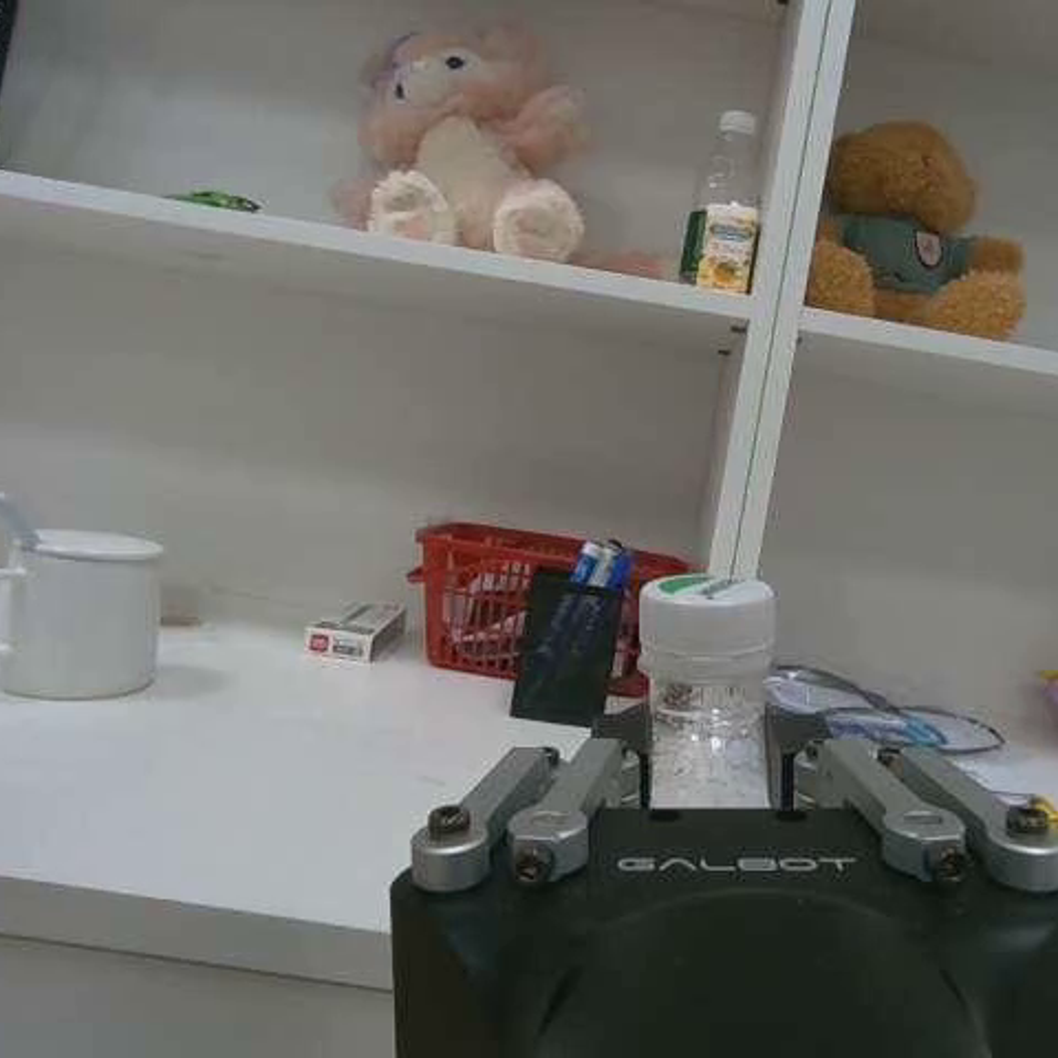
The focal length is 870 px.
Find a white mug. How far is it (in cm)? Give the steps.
Pixel: (69, 613)
Opposite edges: (73, 700), (78, 533)
Span in pixels = sqrt((78 - 73)^2 + (700 - 533)^2) = 167 px
Real span: about 10.8 cm
Depth = focal length * real span / span in pixels = 870 * 10.8 / 167 = 56.3 cm
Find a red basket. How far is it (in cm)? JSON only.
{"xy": [497, 596], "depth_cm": 74.4}
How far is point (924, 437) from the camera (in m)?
0.910
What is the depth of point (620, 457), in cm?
91.0
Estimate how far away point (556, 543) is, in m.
0.903
